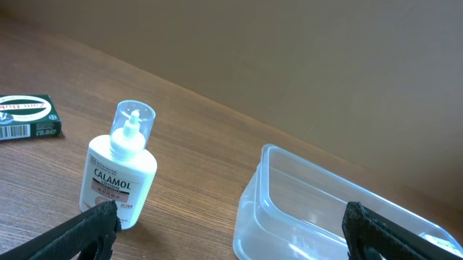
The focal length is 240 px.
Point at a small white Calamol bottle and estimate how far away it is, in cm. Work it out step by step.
Location: (121, 165)
Edge pixels: (88, 149), (154, 174)
Size in pixels = sqrt((154 - 88)**2 + (174 - 149)**2) = 71 px
True size ~ 5.8 cm
Depth = focal length * true size / size in pixels = 240 * 5.8 / 71 = 19.6 cm
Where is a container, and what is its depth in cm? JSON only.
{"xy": [296, 196], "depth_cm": 36.6}
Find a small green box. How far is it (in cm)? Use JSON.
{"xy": [30, 118], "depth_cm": 27.7}
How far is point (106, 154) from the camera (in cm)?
19.5
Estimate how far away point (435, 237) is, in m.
0.343
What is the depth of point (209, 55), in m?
0.561
